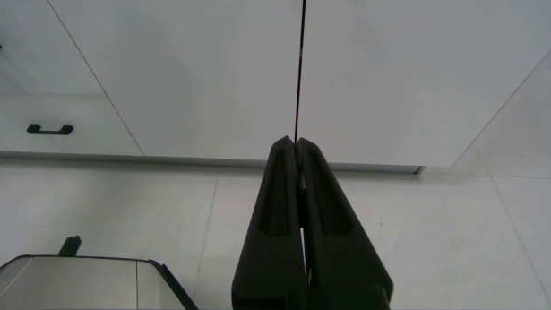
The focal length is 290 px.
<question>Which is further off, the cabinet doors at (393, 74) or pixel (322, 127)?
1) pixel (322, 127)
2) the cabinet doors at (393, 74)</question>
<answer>1) pixel (322, 127)</answer>
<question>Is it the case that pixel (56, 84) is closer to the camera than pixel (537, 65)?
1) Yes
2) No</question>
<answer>2) No</answer>
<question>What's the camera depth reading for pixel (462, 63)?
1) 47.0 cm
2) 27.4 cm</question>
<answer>1) 47.0 cm</answer>
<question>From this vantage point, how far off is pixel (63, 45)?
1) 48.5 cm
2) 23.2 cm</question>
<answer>1) 48.5 cm</answer>
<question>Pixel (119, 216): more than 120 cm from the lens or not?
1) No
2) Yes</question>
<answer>1) No</answer>
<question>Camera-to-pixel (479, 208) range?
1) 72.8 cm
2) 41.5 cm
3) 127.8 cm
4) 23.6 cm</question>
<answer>1) 72.8 cm</answer>
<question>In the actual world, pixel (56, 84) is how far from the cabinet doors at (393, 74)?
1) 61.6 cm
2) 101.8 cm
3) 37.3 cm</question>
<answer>1) 61.6 cm</answer>
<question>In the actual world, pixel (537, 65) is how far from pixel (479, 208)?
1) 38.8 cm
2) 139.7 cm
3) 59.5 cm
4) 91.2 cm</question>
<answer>1) 38.8 cm</answer>
